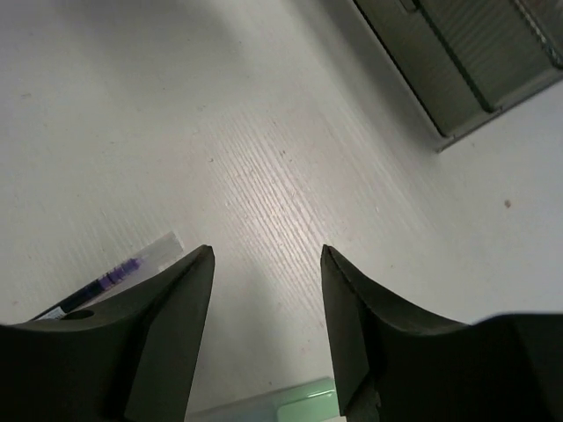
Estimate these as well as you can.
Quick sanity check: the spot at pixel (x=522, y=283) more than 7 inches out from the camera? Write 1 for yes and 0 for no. 1
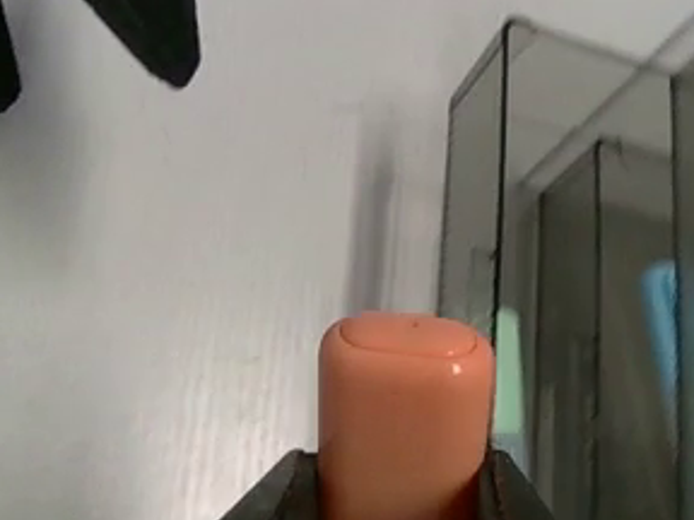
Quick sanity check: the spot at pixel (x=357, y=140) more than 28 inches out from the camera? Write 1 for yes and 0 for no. 0
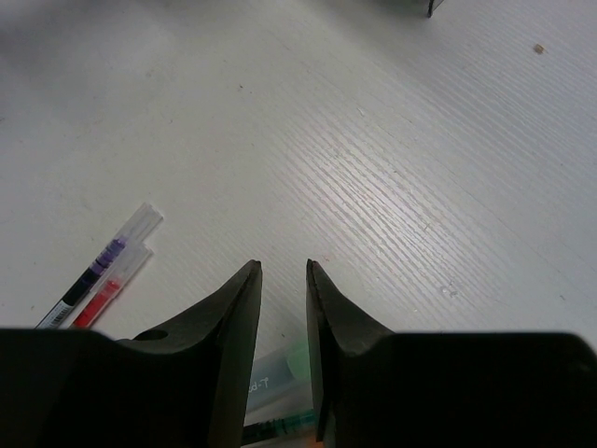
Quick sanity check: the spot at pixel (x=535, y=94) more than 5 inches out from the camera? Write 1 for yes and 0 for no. 1
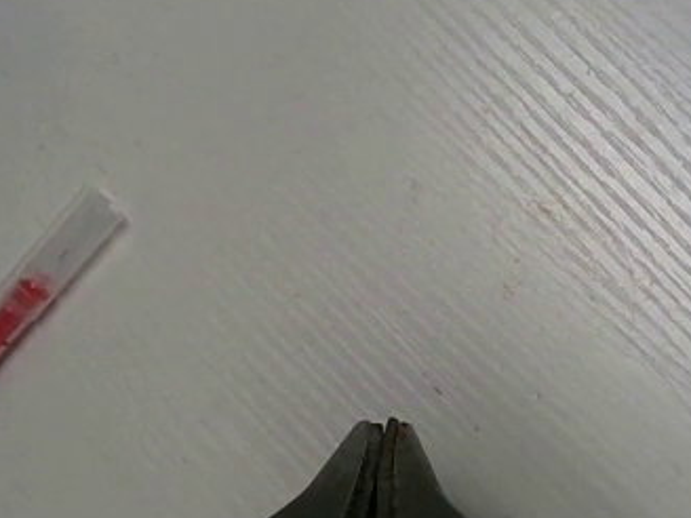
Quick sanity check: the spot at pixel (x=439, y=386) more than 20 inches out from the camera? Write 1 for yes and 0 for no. 0
